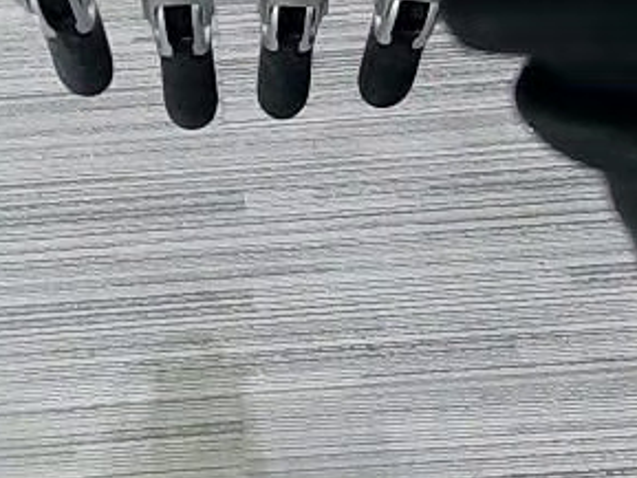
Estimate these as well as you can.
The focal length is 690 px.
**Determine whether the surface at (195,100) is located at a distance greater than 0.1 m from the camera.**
yes

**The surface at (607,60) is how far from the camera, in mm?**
68 mm

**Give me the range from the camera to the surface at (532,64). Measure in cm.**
7.7 cm

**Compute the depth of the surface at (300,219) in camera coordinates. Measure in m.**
0.607 m

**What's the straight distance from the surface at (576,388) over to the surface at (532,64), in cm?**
53.0 cm

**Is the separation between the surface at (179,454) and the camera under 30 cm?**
no

